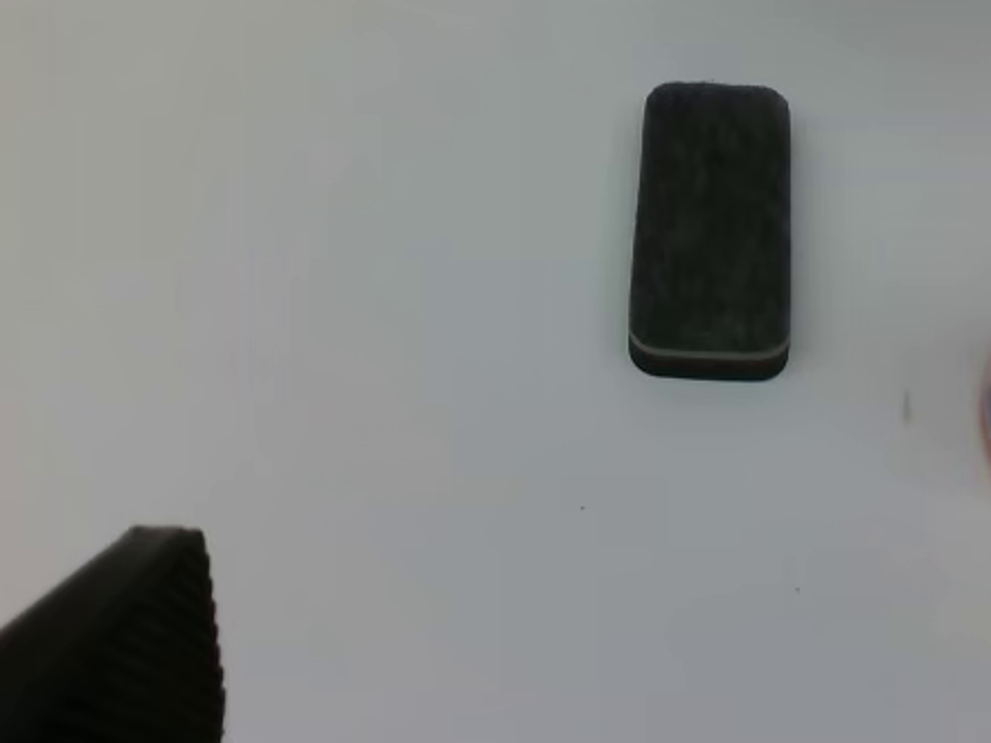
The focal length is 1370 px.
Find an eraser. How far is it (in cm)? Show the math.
Location: (715, 230)
Edges: (635, 229), (788, 233)
Size in the image = sqrt((788 - 635)**2 + (233 - 229)**2) = 153 px
Actual size ~ 4.9 cm
Depth = focal length * actual size / size in the image = 1370 * 4.9 / 153 = 43.9 cm
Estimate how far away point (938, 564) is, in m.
0.388
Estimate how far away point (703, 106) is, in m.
0.471
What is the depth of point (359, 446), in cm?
41.8
